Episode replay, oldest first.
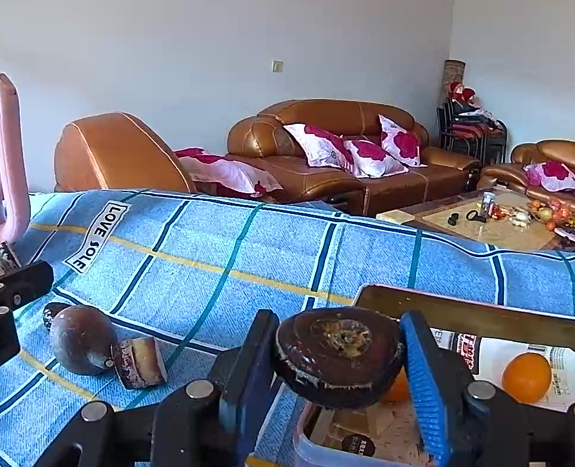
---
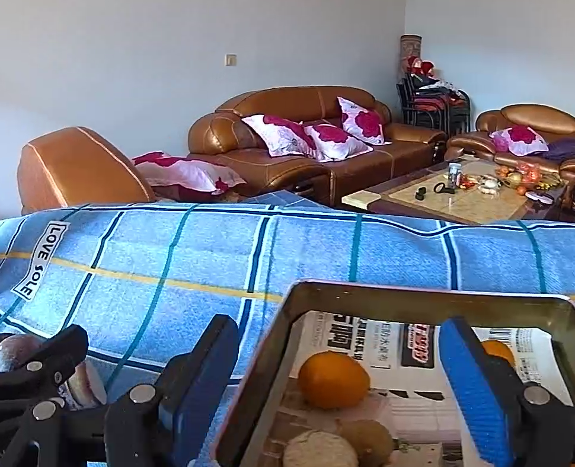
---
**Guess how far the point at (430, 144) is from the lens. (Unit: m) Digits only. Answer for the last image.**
3.00

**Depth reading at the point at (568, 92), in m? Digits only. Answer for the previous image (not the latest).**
2.86

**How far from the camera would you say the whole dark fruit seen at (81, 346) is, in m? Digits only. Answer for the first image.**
0.20

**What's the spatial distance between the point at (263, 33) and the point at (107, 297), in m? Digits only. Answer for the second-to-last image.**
2.62

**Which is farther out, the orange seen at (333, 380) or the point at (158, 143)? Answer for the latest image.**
point at (158, 143)

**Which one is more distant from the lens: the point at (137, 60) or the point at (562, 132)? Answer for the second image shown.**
point at (562, 132)

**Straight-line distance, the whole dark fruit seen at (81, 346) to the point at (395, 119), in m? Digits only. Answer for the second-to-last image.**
3.36

